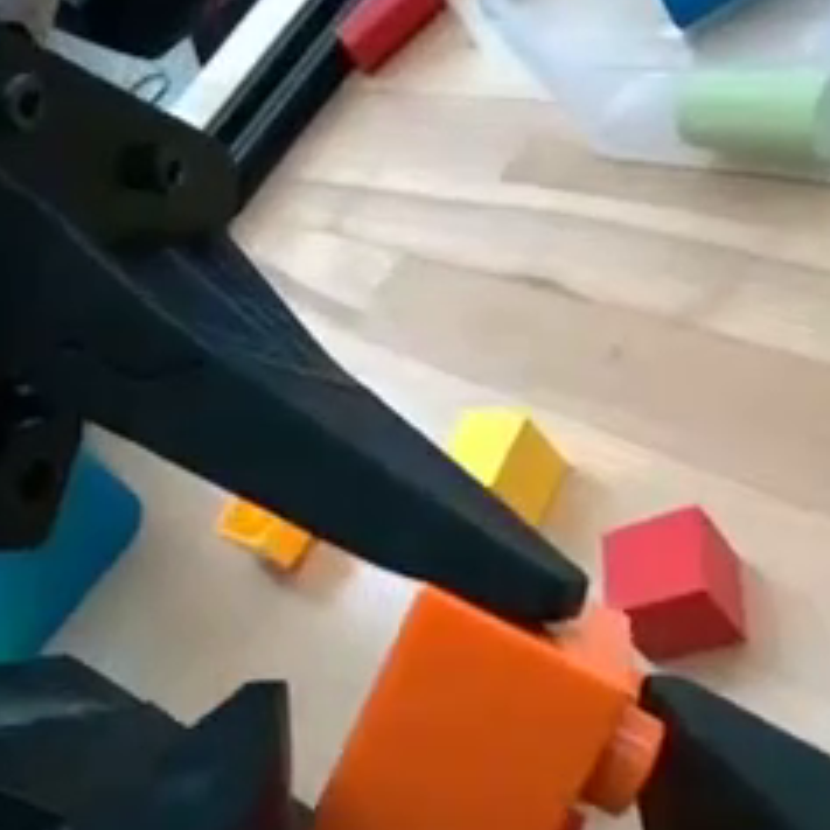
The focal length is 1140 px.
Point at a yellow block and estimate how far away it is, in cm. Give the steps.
Pixel: (499, 446)
Edge pixels: (462, 415), (554, 491)
Apparent span = sqrt((554 - 462)**2 + (491 - 415)**2) = 119 px
Real span ~ 4.1 cm
Distance = focal length * real span / apparent span = 1140 * 4.1 / 119 = 39.3 cm
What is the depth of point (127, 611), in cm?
52.6
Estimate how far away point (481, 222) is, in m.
0.512
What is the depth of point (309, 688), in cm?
42.5
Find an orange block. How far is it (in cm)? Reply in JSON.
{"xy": [506, 733], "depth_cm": 9.3}
